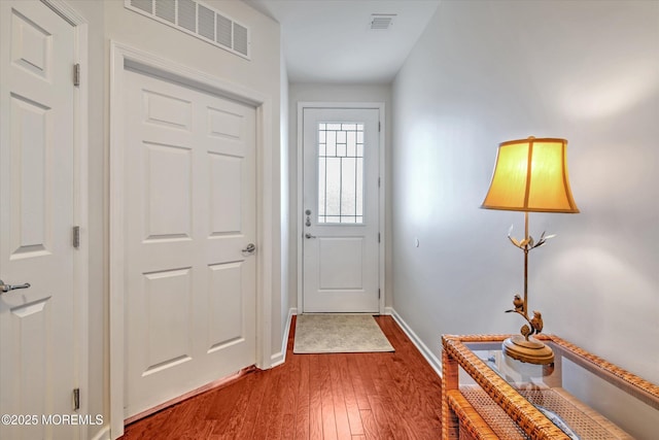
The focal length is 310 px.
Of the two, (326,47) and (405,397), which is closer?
(405,397)

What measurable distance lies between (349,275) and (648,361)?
2884mm

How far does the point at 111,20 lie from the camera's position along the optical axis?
1.59 meters

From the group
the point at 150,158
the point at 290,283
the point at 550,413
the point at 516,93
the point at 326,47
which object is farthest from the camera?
the point at 290,283

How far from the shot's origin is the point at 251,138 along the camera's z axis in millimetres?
2309

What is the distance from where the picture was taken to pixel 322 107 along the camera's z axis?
11.9 ft

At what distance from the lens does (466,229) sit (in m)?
1.86

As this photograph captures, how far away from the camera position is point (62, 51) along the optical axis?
1.33 metres

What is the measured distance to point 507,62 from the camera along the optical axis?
58.7 inches

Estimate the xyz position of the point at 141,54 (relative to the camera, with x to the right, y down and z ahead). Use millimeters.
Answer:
(-1014, -894, 1684)

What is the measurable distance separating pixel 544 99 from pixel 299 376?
2.16 metres

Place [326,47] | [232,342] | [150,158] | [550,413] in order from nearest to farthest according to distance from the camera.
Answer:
1. [550,413]
2. [150,158]
3. [232,342]
4. [326,47]

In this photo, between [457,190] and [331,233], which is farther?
[331,233]

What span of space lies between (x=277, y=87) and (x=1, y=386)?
2.25 meters

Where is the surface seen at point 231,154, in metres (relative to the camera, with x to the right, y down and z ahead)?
(-0.69, -0.46, 2.18)

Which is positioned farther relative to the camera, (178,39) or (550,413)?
(178,39)

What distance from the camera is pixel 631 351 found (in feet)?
2.97

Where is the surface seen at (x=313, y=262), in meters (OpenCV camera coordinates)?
(-0.19, 0.49, 3.63)

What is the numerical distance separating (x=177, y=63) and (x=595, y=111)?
2024 millimetres

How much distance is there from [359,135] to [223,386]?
2832mm

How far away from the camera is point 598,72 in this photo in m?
1.01

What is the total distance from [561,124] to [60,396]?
228 cm

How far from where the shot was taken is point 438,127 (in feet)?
7.54
